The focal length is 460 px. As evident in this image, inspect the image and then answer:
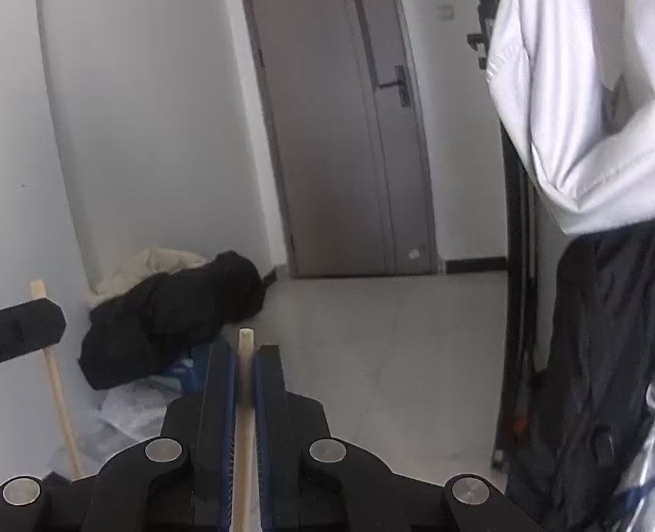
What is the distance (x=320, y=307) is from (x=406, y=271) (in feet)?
1.89

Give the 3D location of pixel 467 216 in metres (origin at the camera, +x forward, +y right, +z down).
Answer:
(2.335, 0.739, -0.247)

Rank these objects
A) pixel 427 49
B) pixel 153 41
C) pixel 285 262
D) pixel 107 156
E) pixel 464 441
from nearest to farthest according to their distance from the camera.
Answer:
pixel 464 441, pixel 107 156, pixel 153 41, pixel 427 49, pixel 285 262

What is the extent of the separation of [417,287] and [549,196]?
79.36 inches

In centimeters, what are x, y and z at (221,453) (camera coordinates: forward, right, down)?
(8.0, -1.9, 3.6)

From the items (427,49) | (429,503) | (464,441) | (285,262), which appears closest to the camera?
(429,503)

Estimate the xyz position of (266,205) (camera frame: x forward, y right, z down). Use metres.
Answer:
(2.542, -0.335, -0.337)

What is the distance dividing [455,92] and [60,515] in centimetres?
235.7

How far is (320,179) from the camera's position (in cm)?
248.0

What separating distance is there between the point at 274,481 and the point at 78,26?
156.0 cm

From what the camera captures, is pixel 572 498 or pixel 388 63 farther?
pixel 388 63

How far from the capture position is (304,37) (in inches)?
87.73

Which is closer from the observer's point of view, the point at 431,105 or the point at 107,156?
the point at 107,156

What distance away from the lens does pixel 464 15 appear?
1.97 meters

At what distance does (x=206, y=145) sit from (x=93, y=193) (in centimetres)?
78.2

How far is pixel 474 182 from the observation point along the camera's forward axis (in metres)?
2.26

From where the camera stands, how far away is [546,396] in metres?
0.38

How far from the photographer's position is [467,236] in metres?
2.37

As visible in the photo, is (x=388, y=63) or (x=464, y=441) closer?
(x=464, y=441)

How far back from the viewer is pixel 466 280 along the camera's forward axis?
2.31 m

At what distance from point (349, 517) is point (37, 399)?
1.26 meters

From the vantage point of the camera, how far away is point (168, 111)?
1.68 meters

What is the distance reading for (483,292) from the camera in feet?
7.01
